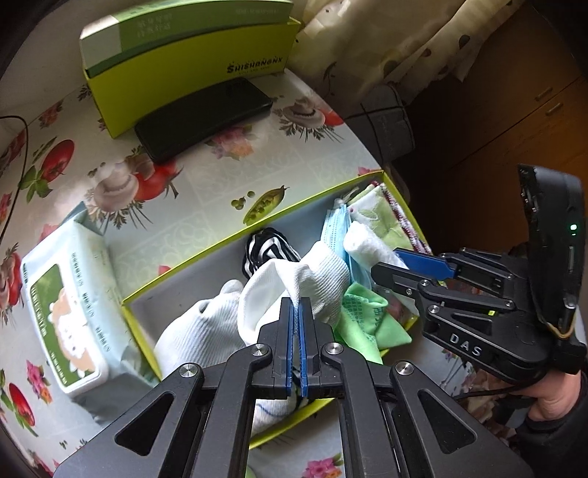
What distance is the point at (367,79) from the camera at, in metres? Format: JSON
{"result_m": 0.308}
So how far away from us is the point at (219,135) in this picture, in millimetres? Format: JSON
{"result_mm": 223}
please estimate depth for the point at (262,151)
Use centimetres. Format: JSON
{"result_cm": 23.2}
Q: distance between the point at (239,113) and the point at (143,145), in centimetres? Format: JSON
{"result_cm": 11.7}
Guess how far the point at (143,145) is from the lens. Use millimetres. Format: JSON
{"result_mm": 188}
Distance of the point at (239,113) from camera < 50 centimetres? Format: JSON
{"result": true}
